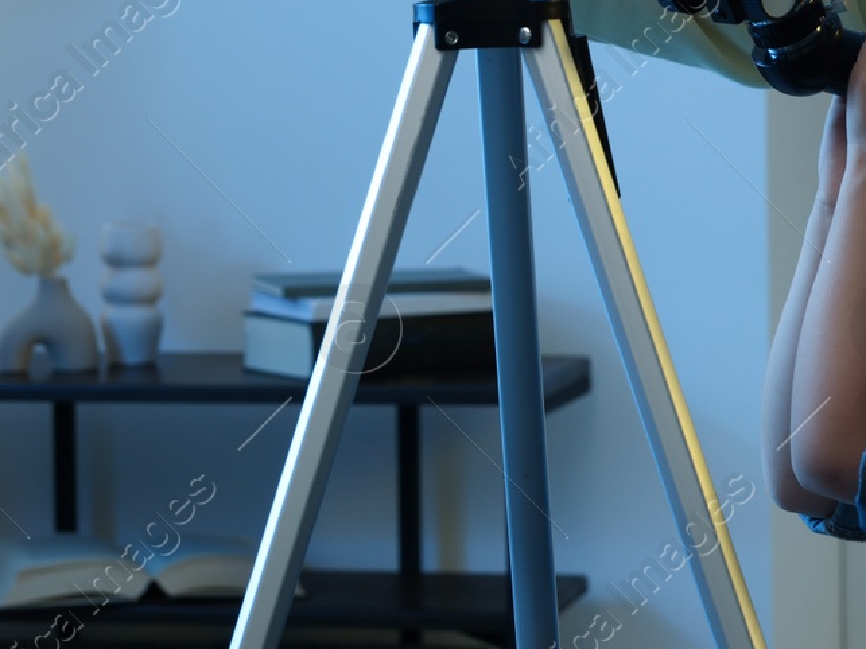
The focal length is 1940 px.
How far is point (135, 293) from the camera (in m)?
2.545
